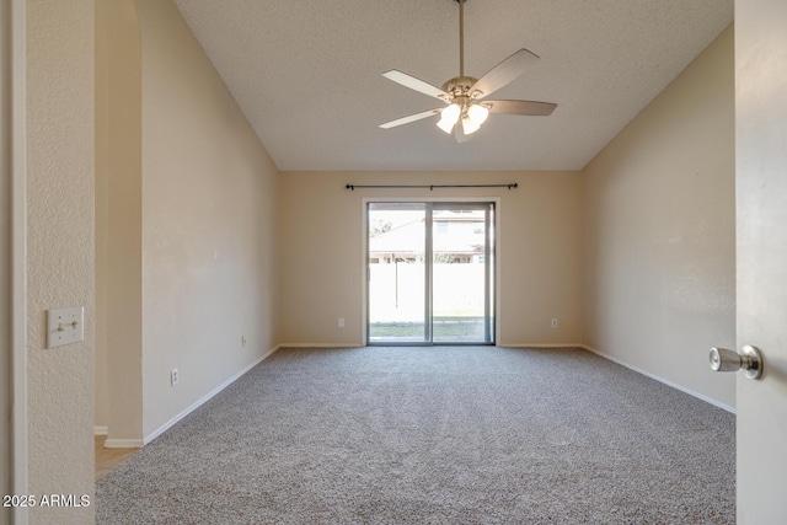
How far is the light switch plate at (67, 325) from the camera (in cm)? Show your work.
Endpoints: (64, 308), (64, 345)
Actual size ≈ 9.3 cm
Size in pixels = 345 - 308 = 37 px
Focal length ≈ 370 px
Depth = focal length · actual size / size in pixels = 370 · 9.3 / 37 = 93.0 cm
